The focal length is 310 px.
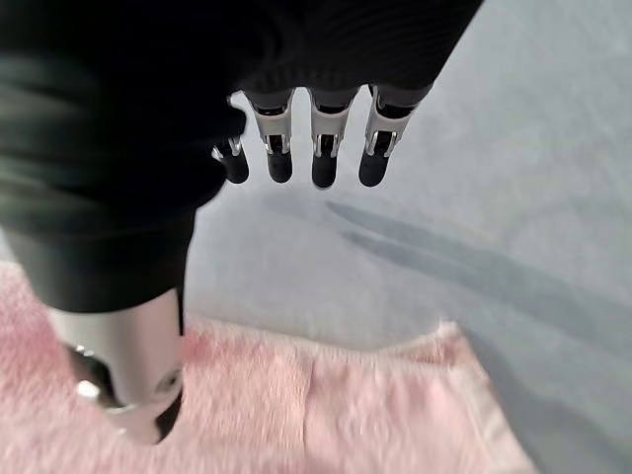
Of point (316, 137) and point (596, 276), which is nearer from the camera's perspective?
point (316, 137)

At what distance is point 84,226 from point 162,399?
0.170ft

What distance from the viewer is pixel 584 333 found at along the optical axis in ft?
0.79

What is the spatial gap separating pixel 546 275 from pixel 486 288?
52 millimetres

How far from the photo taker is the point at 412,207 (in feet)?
0.74

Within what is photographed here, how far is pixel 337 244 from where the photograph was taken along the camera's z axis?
21.8 cm

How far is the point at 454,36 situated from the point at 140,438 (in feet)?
0.45

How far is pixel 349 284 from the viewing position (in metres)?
0.22

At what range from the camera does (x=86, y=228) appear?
0.06 m

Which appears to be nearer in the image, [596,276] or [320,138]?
[320,138]

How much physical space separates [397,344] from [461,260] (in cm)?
7.9

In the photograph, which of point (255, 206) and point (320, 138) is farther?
point (255, 206)

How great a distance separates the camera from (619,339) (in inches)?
9.64

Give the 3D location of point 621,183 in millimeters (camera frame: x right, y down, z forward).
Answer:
(266, -57, 255)

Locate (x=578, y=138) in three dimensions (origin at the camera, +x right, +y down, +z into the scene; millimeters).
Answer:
(224, -92, 251)

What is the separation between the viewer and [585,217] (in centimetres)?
24.8

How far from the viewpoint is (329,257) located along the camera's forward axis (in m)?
0.22

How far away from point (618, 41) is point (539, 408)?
0.32 metres

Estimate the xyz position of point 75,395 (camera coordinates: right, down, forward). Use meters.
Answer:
(-0.120, 0.077, 0.167)

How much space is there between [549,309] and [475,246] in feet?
0.25

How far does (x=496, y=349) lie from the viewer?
22.6 cm
